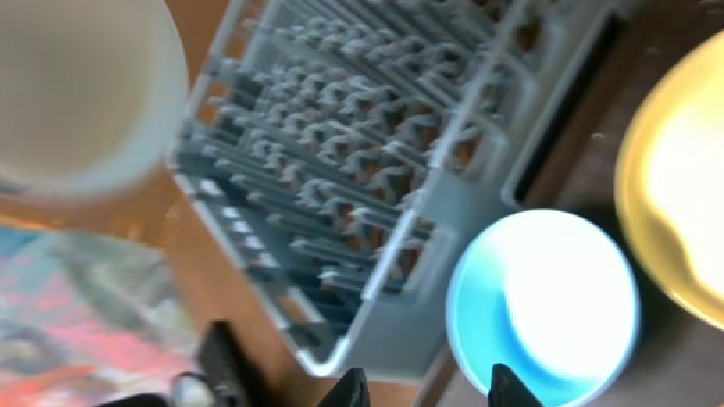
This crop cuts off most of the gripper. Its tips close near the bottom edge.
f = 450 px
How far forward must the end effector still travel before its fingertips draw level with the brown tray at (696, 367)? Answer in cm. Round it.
12 cm.
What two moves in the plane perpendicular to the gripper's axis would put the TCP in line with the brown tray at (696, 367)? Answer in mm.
Shift 152 mm to the right and 95 mm down.
